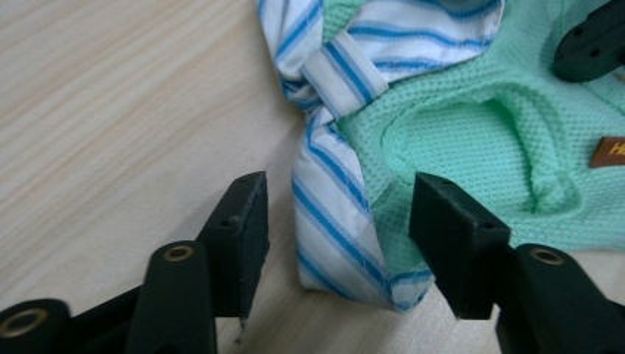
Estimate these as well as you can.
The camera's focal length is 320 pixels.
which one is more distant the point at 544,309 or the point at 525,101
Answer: point at 525,101
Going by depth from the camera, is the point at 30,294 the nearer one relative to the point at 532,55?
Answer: yes
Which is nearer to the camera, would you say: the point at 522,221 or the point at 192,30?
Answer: point at 522,221
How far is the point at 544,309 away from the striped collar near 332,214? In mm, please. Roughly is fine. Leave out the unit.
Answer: 53
